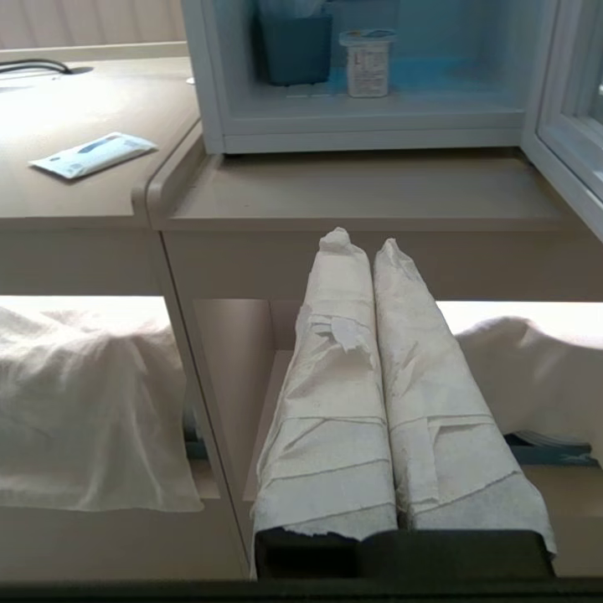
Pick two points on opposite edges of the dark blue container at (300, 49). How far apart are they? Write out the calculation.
Actual size ≈ 8.7 cm
Edges: (258, 51), (330, 49)
Apparent size = √((330 - 258)² + (51 - 49)²) = 72 px
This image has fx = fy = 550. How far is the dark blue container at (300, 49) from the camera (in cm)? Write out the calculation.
Distance = focal length × actual size / apparent size = 550 × 8.7 / 72 = 66.5 cm
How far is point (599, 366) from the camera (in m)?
0.728
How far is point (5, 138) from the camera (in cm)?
75.0
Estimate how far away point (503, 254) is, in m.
0.532
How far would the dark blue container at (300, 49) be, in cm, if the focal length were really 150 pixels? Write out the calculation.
Distance = focal length × actual size / apparent size = 150 × 8.7 / 72 = 18.1 cm
